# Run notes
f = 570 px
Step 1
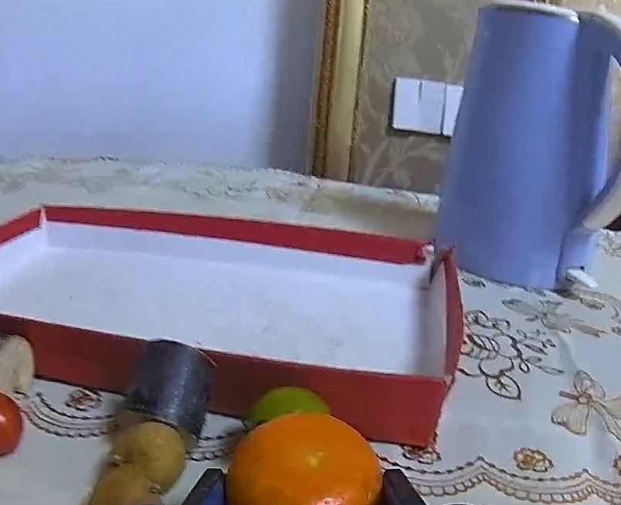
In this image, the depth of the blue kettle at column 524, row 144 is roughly 43.2 centimetres.
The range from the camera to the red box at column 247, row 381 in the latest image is 24.2 centimetres.
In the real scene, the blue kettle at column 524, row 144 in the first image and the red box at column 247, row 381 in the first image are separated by 30.6 centimetres, point to point.
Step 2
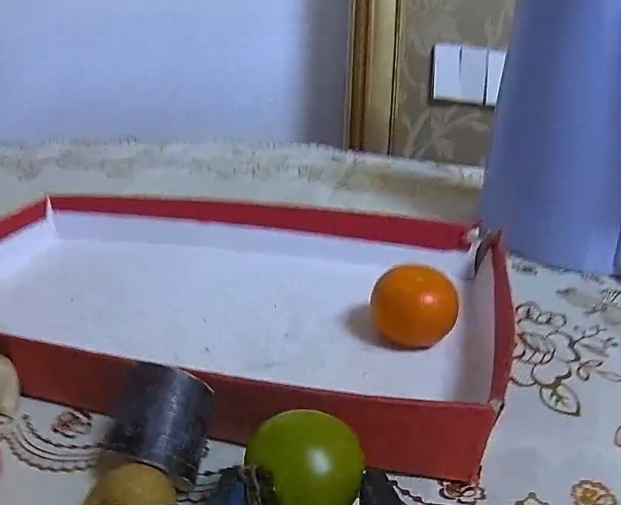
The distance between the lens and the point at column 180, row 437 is 17.9 centimetres.
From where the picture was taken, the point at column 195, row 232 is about 39.2 centimetres away.
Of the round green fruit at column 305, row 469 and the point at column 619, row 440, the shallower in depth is the round green fruit at column 305, row 469.
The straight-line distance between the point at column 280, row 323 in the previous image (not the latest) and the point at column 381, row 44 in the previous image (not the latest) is 73.7 centimetres.
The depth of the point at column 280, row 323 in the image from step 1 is 34.5 centimetres.
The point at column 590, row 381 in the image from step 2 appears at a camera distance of 25.9 centimetres.
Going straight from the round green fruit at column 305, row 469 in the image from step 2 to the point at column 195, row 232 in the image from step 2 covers 28.5 centimetres.
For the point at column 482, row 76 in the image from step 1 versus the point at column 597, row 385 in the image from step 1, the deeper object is the point at column 482, row 76 in the image from step 1.
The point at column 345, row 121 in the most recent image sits 96.6 centimetres from the camera.
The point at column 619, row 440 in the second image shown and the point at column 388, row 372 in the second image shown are 11.1 centimetres apart.
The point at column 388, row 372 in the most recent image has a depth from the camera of 26.2 centimetres.
